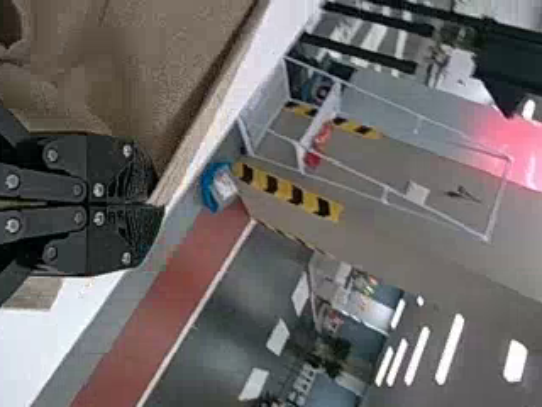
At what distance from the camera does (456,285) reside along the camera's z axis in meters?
2.209

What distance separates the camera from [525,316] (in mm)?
2074

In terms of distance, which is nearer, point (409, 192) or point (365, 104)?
point (409, 192)

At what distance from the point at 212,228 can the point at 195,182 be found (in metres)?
0.544

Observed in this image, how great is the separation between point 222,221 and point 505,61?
200.7 centimetres

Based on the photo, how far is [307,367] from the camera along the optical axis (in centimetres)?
1412.0

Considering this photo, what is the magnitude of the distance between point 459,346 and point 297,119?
4.628m

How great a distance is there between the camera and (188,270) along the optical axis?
101.89 inches

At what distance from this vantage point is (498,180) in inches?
85.84

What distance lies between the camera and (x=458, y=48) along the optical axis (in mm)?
9784

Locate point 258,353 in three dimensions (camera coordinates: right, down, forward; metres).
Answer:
(-0.209, 2.494, 6.124)

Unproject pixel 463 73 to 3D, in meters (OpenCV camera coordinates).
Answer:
(5.280, -3.563, 9.813)

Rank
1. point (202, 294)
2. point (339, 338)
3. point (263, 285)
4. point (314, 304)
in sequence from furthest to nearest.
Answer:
point (339, 338)
point (314, 304)
point (263, 285)
point (202, 294)

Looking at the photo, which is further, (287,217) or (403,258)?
(287,217)

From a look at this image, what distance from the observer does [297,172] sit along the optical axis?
93.24 inches

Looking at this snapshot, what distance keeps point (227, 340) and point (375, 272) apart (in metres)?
2.168

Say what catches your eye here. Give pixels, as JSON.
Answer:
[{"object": "towel", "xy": [149, 77]}]

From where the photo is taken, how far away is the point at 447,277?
216.9 centimetres
